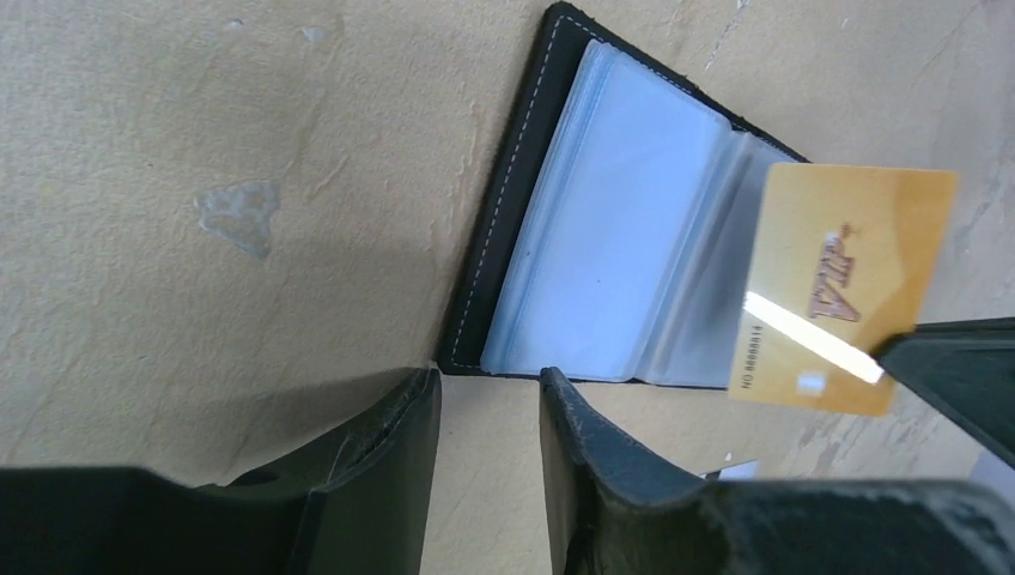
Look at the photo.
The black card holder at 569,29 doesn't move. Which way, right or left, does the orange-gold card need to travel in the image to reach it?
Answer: left
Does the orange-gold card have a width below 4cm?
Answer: no
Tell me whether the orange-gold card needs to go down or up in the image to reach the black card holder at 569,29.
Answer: up
